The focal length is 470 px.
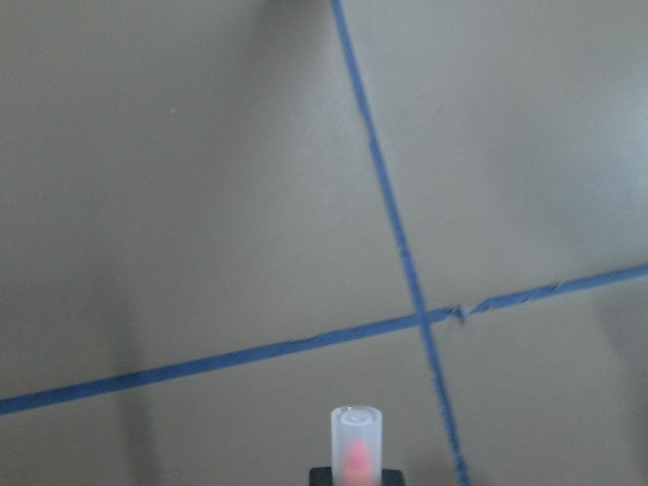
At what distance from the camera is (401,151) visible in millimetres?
386

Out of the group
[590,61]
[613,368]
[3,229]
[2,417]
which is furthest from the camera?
[590,61]

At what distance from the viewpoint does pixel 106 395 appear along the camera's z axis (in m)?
0.307

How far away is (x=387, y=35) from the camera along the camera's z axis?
1.353 ft

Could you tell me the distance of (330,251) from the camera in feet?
1.164

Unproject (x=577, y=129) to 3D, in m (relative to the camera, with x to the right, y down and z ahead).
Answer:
(0.225, -0.104, 0.417)

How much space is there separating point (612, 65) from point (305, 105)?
298 mm

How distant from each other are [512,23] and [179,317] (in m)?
0.391

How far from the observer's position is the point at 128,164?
349mm

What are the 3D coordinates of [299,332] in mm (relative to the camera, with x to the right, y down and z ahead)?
(-18, 62, 336)

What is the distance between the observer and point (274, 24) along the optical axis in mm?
398

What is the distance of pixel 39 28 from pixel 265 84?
180mm

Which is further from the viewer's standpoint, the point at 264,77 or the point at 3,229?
the point at 264,77

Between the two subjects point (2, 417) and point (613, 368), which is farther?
point (613, 368)

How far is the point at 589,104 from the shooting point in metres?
0.426

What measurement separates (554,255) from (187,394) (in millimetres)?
299

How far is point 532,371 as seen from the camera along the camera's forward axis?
353mm

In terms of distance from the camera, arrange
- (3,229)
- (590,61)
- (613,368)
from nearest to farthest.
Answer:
(3,229)
(613,368)
(590,61)

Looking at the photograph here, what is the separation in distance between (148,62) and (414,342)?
0.985 feet

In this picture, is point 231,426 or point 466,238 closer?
point 231,426

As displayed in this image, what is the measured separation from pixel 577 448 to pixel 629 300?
0.416 feet

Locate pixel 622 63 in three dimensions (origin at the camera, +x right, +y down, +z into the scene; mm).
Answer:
(282, -173, 444)

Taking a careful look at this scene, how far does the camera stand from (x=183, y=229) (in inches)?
13.51
